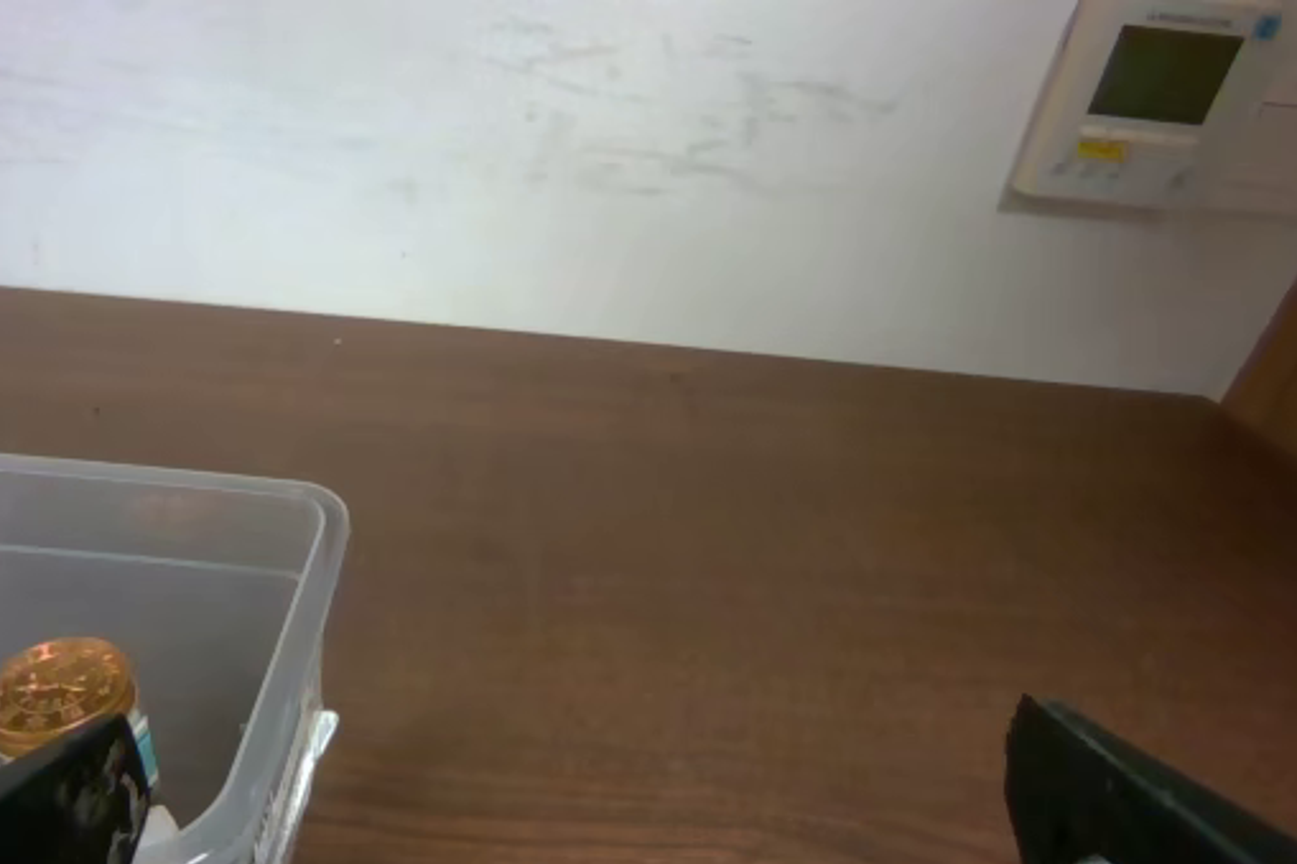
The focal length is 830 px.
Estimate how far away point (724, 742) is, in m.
0.32
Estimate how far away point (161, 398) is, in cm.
49.1
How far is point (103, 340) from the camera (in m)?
0.55
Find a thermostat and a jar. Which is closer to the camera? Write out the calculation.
Thermostat: at (1163, 72), depth ~ 51.7 cm
Jar: at (64, 684), depth ~ 23.7 cm
Depths: 23.7 < 51.7
Answer: jar
